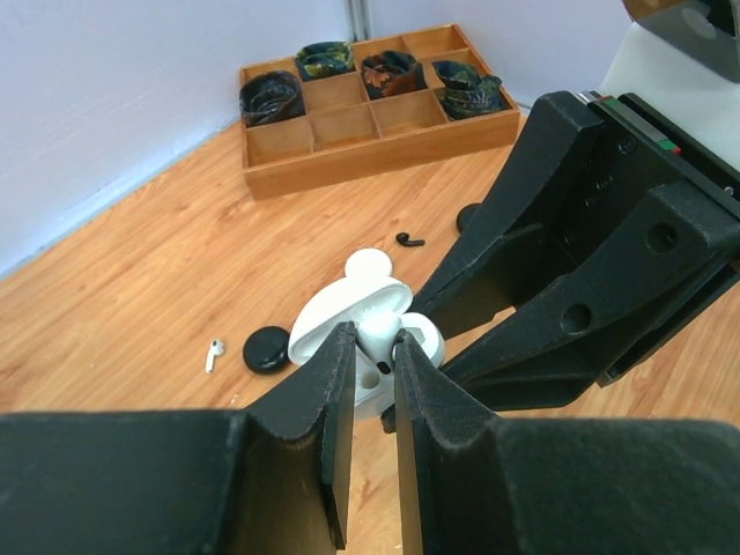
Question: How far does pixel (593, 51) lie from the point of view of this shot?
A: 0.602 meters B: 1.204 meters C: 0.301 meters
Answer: A

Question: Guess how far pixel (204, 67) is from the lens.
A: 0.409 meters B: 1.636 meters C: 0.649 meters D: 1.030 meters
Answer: C

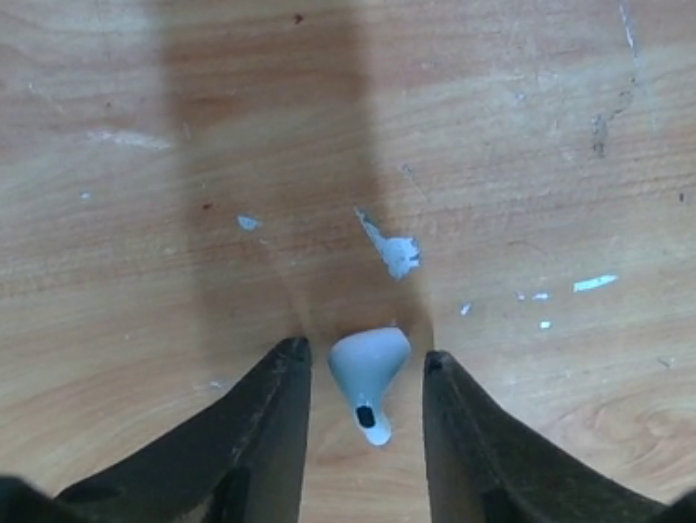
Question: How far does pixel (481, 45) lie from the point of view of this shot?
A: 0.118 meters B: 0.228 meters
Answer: A

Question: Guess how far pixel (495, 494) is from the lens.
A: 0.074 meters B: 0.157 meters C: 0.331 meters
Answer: A

